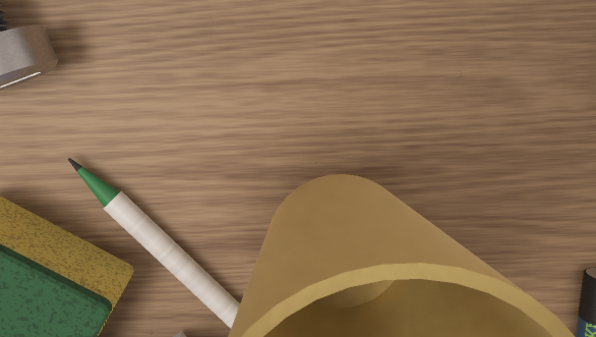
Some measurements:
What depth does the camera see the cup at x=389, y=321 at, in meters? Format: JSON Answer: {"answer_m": 0.209}
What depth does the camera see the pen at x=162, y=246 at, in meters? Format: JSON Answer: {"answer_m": 0.213}
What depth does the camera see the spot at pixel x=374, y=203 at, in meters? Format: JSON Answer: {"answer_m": 0.162}
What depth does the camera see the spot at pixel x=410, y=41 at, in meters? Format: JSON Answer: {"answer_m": 0.209}
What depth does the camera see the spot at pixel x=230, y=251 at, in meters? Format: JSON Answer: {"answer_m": 0.224}
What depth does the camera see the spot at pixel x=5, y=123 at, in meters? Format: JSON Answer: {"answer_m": 0.210}
